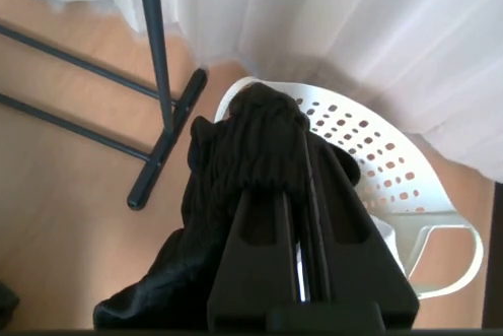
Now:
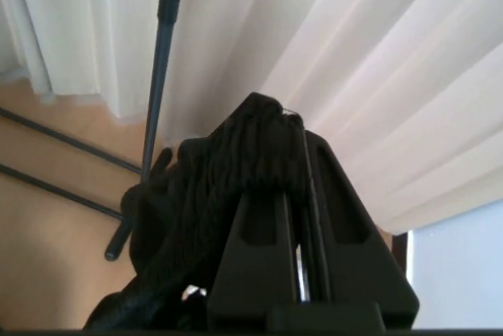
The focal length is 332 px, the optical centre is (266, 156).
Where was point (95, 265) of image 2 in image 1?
[117, 215]
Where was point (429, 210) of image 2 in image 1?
out of view
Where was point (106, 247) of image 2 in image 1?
[129, 193]
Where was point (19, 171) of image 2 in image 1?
[21, 100]
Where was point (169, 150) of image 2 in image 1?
[203, 72]
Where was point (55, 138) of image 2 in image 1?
[61, 59]
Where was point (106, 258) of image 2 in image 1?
[130, 207]
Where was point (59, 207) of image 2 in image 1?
[70, 145]
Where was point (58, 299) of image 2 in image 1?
[75, 255]
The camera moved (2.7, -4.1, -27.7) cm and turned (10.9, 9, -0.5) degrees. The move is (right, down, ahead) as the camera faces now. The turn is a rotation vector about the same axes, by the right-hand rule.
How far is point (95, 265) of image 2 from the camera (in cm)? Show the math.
Match in image 1: (117, 215)
Lens distortion: small
Without the rotation = (117, 215) rotated by (-10.9, -9, 0.5) degrees = (37, 291)
Disparity in x = 37 - 95 = -58 px
Pixels from centre = 37 - 266 = -229 px
Depth = (focal length · move right - pixels from centre · move ahead) / disparity = (332 · 2.7 - (-229) · (-27.7)) / (-58) = (896.4 - 6343.3) / (-58) = -5446.9 / (-58) = 93.9 cm
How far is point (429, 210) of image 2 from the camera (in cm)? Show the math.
Match in image 1: out of view, so can't triangulate
Depth by eye ≈ 115.3 cm
